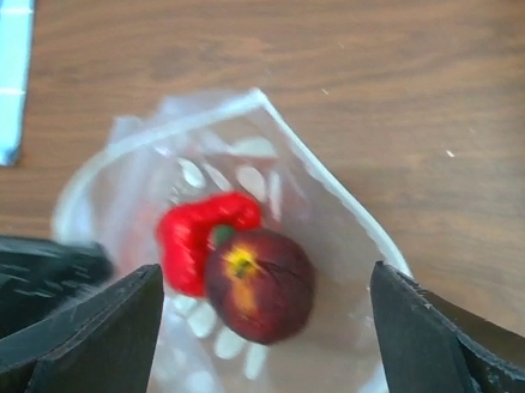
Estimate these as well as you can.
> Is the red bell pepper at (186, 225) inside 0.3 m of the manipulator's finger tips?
yep
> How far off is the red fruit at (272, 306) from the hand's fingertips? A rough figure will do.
approximately 0.12 m
